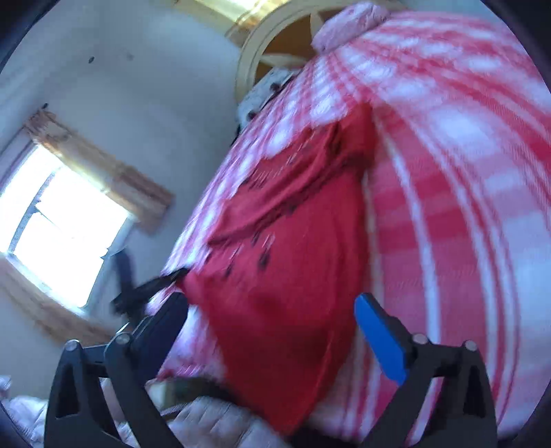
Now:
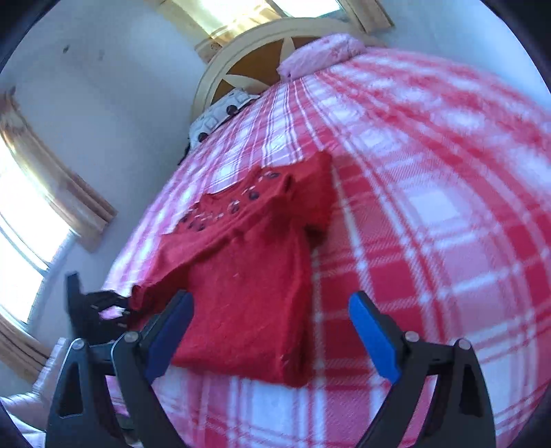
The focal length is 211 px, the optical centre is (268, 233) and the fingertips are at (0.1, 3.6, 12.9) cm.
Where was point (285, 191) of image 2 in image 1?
[333, 137]
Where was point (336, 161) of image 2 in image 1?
[376, 109]
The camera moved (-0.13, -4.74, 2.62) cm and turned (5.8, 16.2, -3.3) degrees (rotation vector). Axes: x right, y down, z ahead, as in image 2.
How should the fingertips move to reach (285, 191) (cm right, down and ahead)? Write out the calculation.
Match in image 1: (333, 137)
Lens distortion: too large to triangulate
Depth ≈ 23.7 cm
Right of the camera ≈ 1.9 cm
Down from the camera ≈ -4.9 cm
From the fingertips = (right, down, depth) - fingertips = (1.9, -4.9, 23.7) - (0.1, 3.6, 12.9) = (1.8, -8.5, 10.8) cm
Between the fingers? no
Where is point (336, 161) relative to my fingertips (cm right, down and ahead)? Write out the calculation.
Match in image 1: (376, 109)
Lens distortion: too large to triangulate
Depth ≈ 26.4 cm
Right of the camera ≈ 9.2 cm
Down from the camera ≈ -9.8 cm
From the fingertips = (right, down, depth) - fingertips = (9.2, -9.8, 26.4) - (0.1, 3.6, 12.9) = (9.1, -13.4, 13.5) cm
Between the fingers? no
